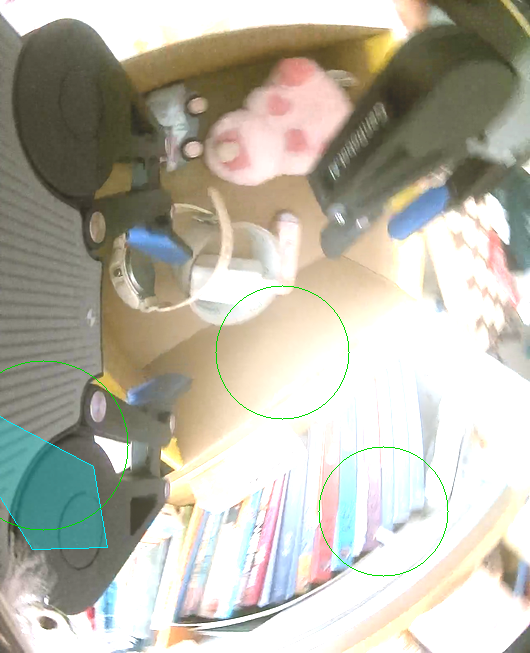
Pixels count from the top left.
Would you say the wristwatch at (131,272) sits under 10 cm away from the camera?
No.

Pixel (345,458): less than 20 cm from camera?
No.

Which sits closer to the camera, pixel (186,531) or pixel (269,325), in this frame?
Pixel (269,325).

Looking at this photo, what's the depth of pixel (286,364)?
Roughly 22.4 cm.

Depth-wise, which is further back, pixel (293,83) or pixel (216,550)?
Pixel (216,550).

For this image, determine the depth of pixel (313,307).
Roughly 26.2 cm.

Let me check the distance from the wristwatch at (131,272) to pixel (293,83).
Roughly 15.9 cm.

